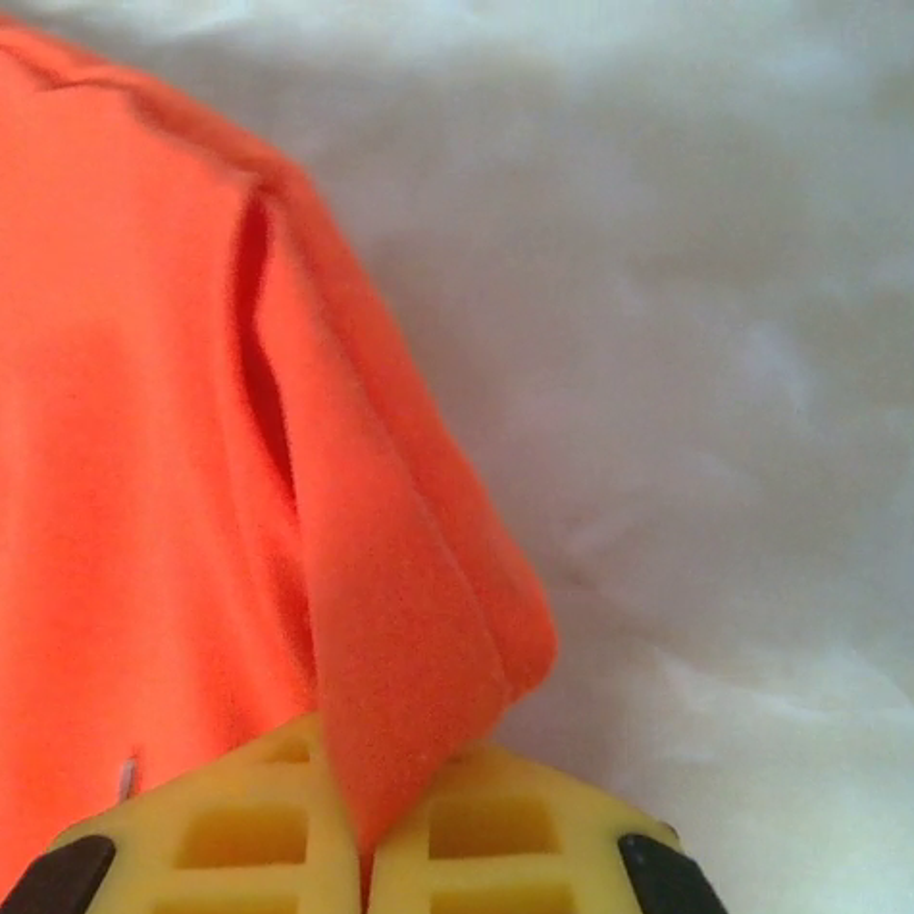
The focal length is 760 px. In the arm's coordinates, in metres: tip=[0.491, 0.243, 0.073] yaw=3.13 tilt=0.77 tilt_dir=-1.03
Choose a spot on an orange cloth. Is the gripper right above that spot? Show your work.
Orange cloth: pixel (104, 482)
Where the gripper would land: (496, 701)
Offset right in the picture ≈ -0.088 m
Offset up in the picture ≈ 0.048 m
Picture right, in the arm's axes = (cos(yaw), sin(yaw)) = (cos(3.13), sin(3.13)) = (-1.000, 0.012)
Picture up, in the arm's axes = (-sin(yaw), cos(yaw)) = (-0.012, -1.000)
Move = offset right × picture right + offset up × picture up = -0.088 × (-1.000, 0.012) + 0.048 × (-0.012, -1.000) = (0.087, -0.049) m
Goal = tip + move = (0.491, 0.243) + (0.087, -0.049) = (0.578, 0.194) m
Distance to move = √(0.087² + (-0.049)²) = 0.100 m
Lined up (within 0.02 m)? 0.100 ≥ 0.02, so no
